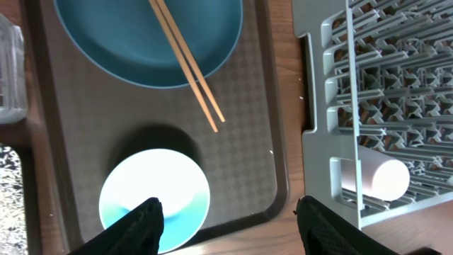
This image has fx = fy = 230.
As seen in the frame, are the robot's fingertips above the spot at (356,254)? Yes.
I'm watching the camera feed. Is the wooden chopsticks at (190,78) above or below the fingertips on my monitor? Above.
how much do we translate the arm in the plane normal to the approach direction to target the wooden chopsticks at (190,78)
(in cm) 4.2 centimeters to the left, 0.7 centimeters up.
